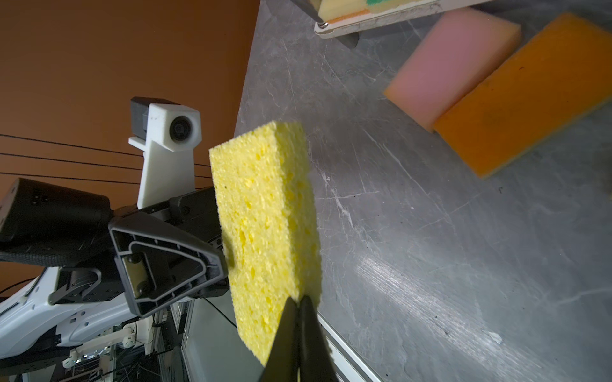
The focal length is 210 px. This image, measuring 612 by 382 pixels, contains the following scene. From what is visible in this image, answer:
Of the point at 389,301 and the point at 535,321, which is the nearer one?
the point at 535,321

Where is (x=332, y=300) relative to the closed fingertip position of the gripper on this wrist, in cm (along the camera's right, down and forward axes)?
(5.3, 11.8, 23.7)

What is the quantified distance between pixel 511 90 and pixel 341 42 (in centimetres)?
23.1

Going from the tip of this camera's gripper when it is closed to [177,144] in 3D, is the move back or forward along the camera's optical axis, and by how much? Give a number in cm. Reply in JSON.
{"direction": "forward", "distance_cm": 8.3}

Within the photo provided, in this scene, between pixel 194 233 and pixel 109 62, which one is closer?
pixel 194 233

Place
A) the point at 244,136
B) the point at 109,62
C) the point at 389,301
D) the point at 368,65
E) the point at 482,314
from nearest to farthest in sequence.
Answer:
the point at 244,136, the point at 482,314, the point at 389,301, the point at 368,65, the point at 109,62

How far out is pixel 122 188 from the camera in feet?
1.87

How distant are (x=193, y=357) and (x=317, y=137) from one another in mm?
820

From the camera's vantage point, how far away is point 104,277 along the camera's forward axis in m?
0.22

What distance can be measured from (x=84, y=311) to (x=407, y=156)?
0.54 meters

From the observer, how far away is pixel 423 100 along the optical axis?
22.9 centimetres

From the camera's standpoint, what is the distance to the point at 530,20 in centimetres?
19.7

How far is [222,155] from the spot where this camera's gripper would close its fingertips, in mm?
79

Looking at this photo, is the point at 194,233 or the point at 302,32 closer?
the point at 194,233

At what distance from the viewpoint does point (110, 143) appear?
20.85 inches

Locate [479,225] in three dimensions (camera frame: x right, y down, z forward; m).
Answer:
(0.177, 0.037, 0.210)

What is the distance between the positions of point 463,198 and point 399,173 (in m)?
0.07

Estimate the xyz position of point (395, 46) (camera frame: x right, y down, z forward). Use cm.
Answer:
(13.1, -17.5, 28.9)

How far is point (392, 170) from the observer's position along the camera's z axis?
10.96 inches

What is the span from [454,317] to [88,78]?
762 millimetres

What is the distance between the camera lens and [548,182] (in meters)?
0.18

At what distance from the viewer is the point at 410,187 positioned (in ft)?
0.85

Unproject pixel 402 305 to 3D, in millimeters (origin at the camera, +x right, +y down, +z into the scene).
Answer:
(124, 135, 255)

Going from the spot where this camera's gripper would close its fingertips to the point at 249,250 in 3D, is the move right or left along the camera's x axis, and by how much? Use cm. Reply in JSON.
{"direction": "left", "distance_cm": 2.3}

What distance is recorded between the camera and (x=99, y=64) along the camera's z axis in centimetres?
48.0

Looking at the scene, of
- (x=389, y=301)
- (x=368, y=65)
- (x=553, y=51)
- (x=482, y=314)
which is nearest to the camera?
(x=553, y=51)

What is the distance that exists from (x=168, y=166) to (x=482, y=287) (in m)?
0.31
